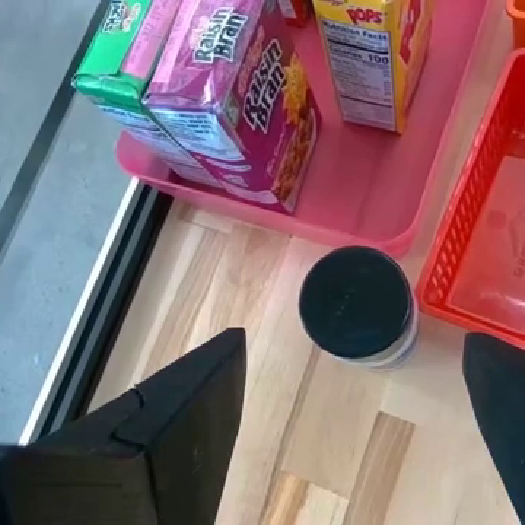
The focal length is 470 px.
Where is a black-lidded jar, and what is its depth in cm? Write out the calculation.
Location: (359, 315)
Edge pixels: (345, 360), (375, 251)
Size in pixels = √((375 − 345)² + (360 − 251)²) = 113 px
True size ≈ 4.4 cm
Distance from the camera = focal length × true size / size in pixels = 470 × 4.4 / 113 = 18.3 cm
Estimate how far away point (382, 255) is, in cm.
18.5
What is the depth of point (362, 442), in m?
0.277
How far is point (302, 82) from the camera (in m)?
0.281
